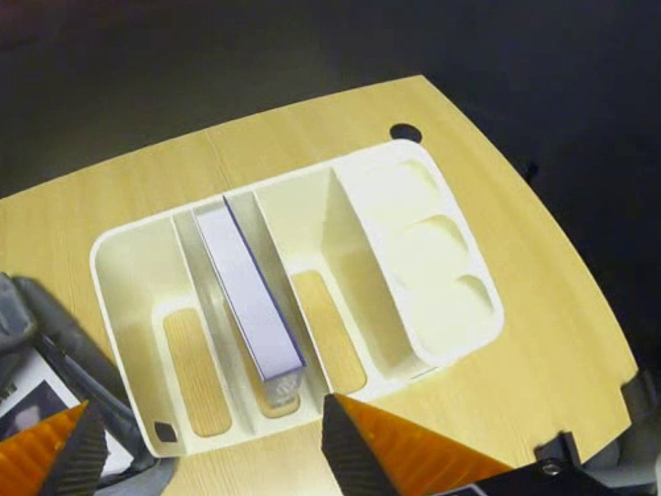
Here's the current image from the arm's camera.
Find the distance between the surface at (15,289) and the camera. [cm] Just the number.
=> 44
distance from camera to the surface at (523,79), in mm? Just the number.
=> 804
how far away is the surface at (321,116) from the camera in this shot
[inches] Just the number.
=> 28
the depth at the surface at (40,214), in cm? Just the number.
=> 58
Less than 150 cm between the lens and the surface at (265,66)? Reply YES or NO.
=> YES.
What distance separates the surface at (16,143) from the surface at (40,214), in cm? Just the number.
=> 15
